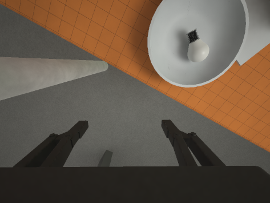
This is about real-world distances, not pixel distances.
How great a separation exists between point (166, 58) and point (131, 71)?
5.2 centimetres

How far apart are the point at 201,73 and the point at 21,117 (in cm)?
174.7

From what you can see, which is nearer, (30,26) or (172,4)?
(172,4)

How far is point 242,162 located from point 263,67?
184.4 centimetres

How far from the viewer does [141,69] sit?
0.552 ft

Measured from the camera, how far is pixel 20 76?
0.243 metres

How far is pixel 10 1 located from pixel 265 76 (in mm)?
364

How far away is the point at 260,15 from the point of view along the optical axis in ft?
0.473

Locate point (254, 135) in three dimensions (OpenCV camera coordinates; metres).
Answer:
(0.208, 0.058, 0.204)

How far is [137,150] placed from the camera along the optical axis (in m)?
1.365

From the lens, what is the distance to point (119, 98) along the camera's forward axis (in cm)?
114.7

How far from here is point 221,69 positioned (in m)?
0.144

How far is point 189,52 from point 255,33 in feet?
0.303

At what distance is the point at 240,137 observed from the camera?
1.290m

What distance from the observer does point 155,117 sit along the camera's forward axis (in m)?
1.217

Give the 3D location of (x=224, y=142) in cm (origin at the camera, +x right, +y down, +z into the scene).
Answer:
(100.9, 46.5, 131.5)

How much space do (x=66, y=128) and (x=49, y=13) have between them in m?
1.379

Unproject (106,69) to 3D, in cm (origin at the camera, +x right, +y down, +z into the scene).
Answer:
(-25.8, -30.1, 103.3)

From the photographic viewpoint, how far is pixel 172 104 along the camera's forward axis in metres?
1.166
